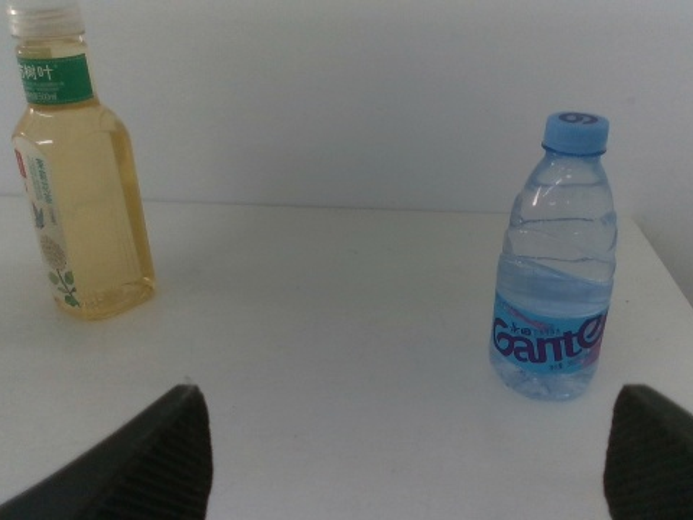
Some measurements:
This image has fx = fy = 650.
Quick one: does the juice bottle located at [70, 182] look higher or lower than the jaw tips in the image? The juice bottle located at [70, 182] is higher in the image.
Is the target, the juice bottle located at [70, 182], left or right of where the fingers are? Left, judging by the image.
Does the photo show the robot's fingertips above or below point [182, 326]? In the photo, the robot's fingertips are below point [182, 326].
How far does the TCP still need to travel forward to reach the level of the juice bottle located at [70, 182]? Looks like 11.6 inches.
